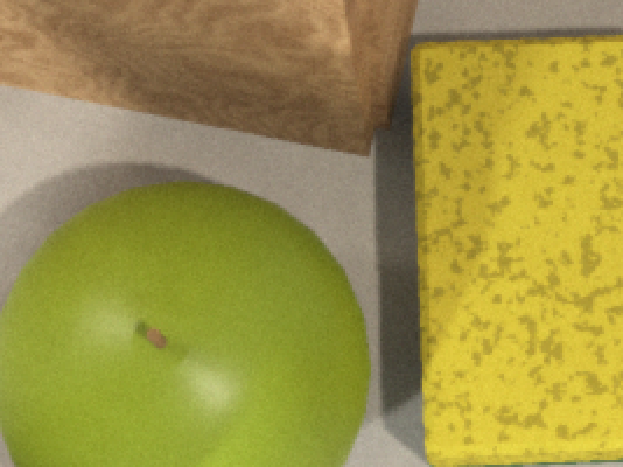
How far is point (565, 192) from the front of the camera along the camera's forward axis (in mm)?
459

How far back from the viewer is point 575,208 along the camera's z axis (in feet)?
1.50

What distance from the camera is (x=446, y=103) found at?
0.46m

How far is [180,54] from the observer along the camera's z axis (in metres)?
0.44

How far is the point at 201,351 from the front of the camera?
0.42 meters

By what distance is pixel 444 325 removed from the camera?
45.5 centimetres

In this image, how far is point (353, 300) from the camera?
17.56 inches

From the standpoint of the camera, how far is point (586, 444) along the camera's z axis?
0.45 m
